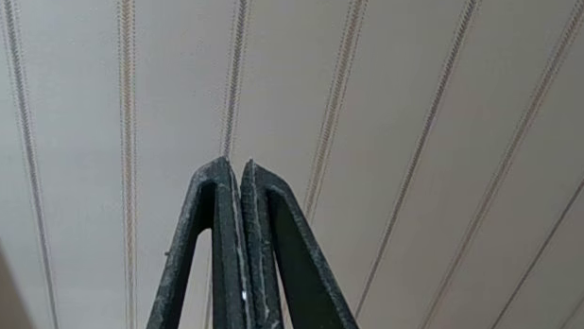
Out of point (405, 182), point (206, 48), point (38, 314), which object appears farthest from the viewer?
point (38, 314)

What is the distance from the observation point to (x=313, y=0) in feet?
2.00

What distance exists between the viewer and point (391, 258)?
84.1cm

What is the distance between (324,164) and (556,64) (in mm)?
253

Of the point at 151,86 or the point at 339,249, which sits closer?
the point at 151,86

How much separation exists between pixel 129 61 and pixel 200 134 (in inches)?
4.65

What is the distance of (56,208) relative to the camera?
75.1 cm

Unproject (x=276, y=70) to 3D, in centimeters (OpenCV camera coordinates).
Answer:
(-1.9, -9.8, 65.3)

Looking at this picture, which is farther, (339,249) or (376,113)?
(339,249)

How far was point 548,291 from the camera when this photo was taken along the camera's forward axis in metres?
0.90

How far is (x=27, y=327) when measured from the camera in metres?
0.90

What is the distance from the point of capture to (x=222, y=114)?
0.68m

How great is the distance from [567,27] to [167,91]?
398 millimetres

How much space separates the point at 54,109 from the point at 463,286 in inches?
23.49

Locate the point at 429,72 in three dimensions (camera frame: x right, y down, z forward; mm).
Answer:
(136, -93, 664)

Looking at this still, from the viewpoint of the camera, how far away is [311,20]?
2.037 feet

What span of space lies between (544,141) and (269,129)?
302mm

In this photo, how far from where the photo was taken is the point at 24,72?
0.63 meters

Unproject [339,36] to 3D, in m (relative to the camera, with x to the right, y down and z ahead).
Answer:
(0.044, -0.127, 0.633)

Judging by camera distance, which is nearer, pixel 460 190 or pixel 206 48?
pixel 206 48

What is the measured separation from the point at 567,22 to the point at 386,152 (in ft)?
0.70

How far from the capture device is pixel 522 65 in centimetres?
66.7

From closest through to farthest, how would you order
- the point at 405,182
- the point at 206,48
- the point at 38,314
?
the point at 206,48 < the point at 405,182 < the point at 38,314
